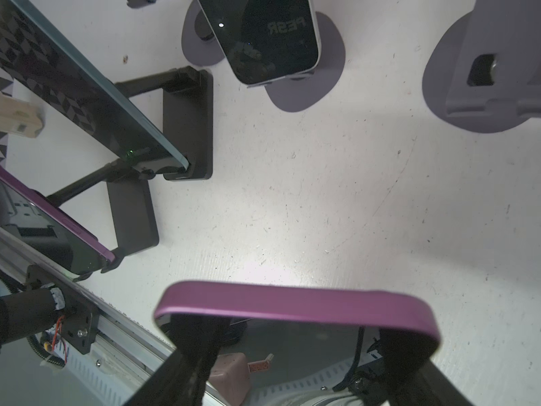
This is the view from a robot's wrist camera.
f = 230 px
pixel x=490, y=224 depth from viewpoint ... 15.3 cm.
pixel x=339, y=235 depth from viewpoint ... 20.1 cm.
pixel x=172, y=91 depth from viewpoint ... 28.4 cm.
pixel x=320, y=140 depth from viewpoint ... 21.1 cm.
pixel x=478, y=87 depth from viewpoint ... 12.6 cm.
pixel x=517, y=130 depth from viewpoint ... 14.9 cm.
